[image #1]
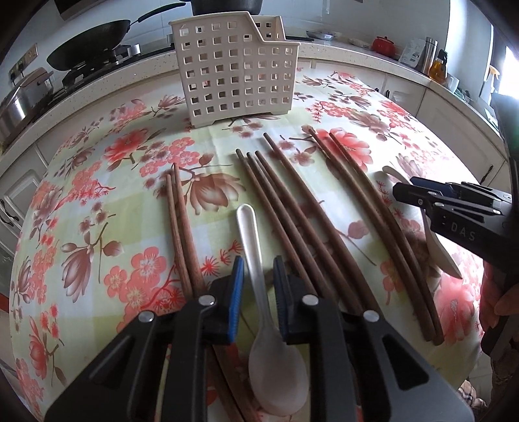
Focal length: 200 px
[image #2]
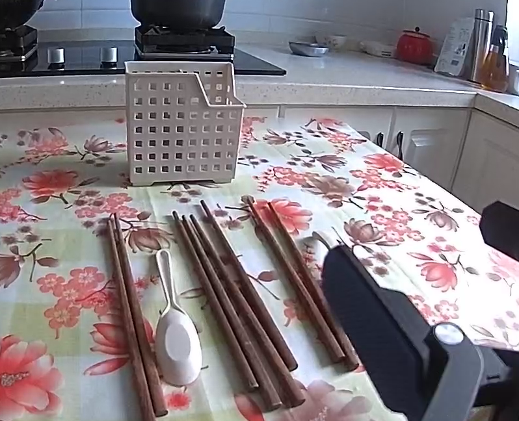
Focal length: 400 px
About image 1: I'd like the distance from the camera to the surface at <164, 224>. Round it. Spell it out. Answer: Fifteen centimetres.
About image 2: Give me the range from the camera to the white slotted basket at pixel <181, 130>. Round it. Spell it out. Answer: Forty-eight centimetres.
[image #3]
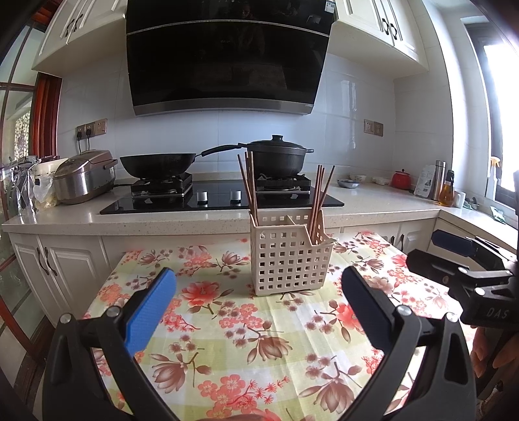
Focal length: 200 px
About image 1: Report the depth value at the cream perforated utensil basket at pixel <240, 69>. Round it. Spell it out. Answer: Nineteen centimetres.
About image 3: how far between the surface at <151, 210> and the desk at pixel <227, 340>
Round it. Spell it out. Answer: Forty-two centimetres.
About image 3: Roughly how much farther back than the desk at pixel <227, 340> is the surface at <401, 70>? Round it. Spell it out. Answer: Fifty-four centimetres.
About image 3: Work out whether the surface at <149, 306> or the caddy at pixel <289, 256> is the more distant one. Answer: The caddy at pixel <289, 256>.
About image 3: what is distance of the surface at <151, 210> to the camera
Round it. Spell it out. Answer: Fifty-two centimetres.
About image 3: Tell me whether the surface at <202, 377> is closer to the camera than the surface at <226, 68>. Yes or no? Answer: Yes.
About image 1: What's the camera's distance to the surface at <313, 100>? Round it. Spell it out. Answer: Thirty centimetres.
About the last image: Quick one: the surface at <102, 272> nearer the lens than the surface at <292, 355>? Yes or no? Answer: No.
